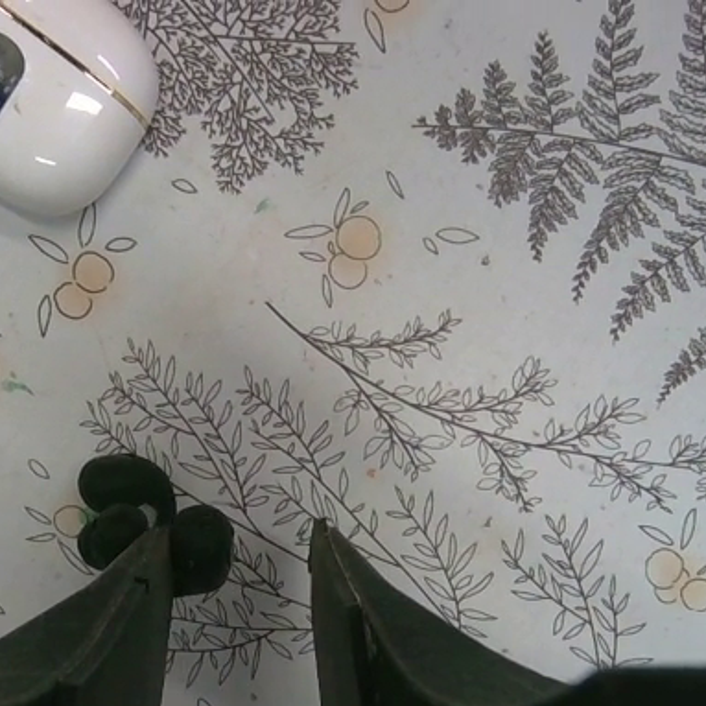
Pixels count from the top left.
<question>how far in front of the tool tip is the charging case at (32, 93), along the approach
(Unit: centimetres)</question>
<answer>Still 6.1 cm.</answer>
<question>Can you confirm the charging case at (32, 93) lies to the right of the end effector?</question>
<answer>no</answer>
